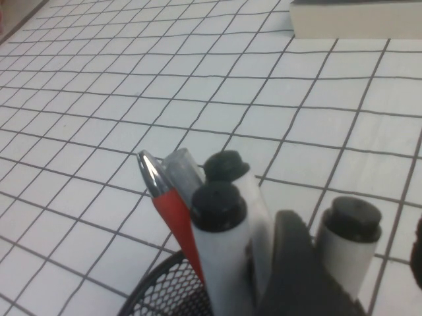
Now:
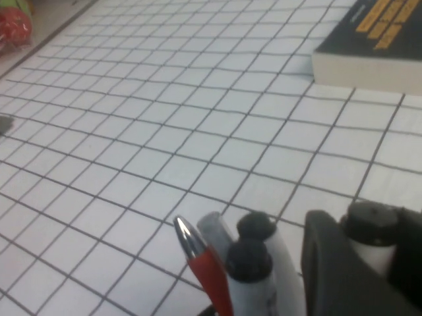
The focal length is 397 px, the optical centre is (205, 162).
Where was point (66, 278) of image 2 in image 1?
[45, 261]
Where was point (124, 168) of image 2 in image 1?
[100, 145]
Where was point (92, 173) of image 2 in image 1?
[68, 153]
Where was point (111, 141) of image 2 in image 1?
[86, 118]
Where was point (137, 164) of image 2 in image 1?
[114, 139]
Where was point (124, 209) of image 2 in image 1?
[103, 186]
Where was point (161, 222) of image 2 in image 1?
[141, 195]
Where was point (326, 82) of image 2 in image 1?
[306, 35]
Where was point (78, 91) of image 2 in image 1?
[50, 73]
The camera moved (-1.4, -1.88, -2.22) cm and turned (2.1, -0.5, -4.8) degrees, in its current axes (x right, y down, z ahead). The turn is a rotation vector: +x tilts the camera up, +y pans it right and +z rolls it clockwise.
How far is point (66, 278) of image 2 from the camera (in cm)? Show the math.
Same point in image 1: (45, 261)
Lens distortion: small
Corrected for the turn = (45, 261) rotated by (-2.1, 0.5, 4.8) degrees = (39, 262)
Shift in x = 39 - 66 = -27 px
Pixels from centre = 39 - 205 = -166 px
Depth = (focal length * move right - pixels from centre * move ahead) / shift = (397 * (-1.4) - (-166) * (-2.22)) / (-27) = (-555.8 - 368.52) / (-27) = -924.32 / (-27) = 34.2 cm
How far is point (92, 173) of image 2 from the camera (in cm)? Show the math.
Same point in image 1: (68, 153)
Lens distortion: small
Corrected for the turn = (68, 153) rotated by (-2.1, 0.5, 4.8) degrees = (73, 156)
Shift in x = 73 - 92 = -19 px
Pixels from centre = 73 - 205 = -132 px
Depth = (focal length * move right - pixels from centre * move ahead) / shift = (397 * (-1.4) - (-132) * (-2.22)) / (-19) = (-555.8 - 293.04) / (-19) = -848.84 / (-19) = 44.7 cm
